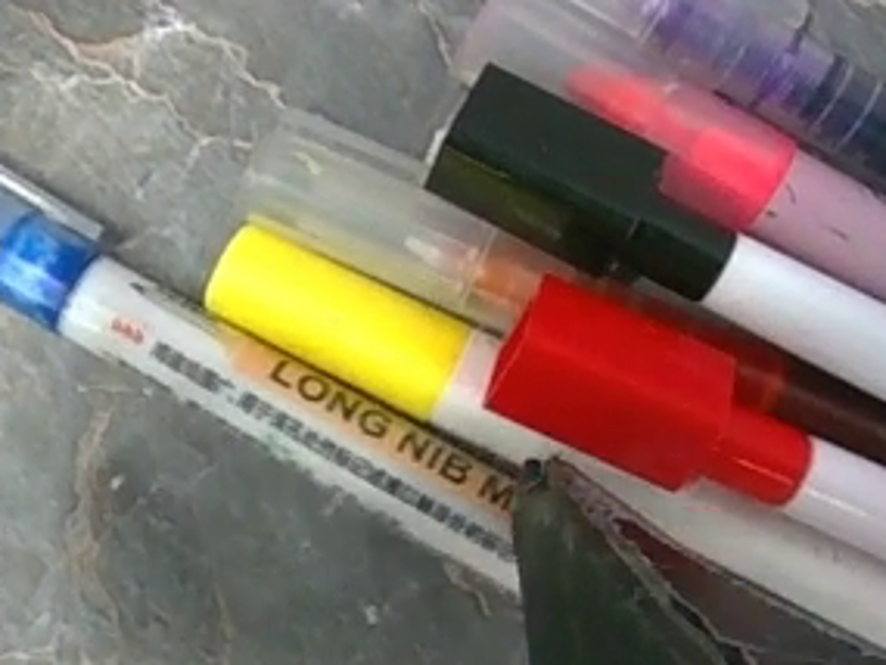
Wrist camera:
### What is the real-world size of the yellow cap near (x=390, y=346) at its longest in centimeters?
3.0

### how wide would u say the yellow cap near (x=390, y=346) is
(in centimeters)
1.2

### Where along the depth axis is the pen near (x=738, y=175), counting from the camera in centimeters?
14.7

